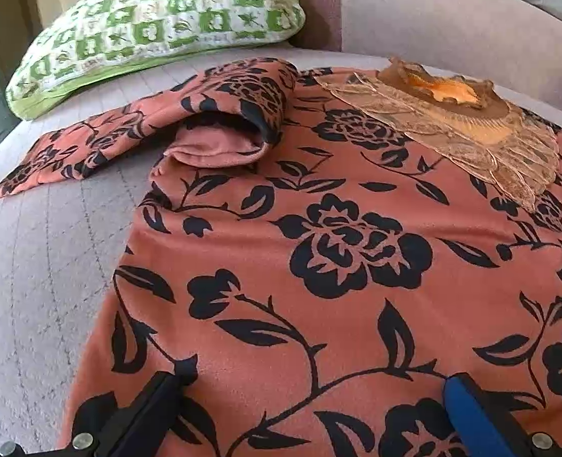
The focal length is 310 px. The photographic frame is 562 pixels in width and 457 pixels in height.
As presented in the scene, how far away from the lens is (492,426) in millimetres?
59

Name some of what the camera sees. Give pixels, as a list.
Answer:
- sofa (10, 292)

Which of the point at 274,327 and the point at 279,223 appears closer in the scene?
the point at 274,327

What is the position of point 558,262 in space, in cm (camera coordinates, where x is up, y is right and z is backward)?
(-1.1, 16.6, -13.2)

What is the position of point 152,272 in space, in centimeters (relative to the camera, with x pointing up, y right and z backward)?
(-1.9, -6.1, -13.8)

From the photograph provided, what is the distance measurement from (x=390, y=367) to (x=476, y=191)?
0.465ft

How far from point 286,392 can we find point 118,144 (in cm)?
19.8

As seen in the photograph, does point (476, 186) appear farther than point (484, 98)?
No

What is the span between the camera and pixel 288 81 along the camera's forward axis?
0.248m

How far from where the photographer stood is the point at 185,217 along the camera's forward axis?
0.526ft

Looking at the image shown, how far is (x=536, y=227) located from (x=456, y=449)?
0.503 ft

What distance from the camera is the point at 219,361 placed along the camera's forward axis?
10.7cm

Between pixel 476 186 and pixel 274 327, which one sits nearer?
pixel 274 327

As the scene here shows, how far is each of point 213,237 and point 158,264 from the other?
0.030 m

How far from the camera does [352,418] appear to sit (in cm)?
8.9

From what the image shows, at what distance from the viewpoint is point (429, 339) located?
10.8 cm

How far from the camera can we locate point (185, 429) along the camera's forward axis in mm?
89

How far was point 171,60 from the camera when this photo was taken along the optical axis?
0.428m
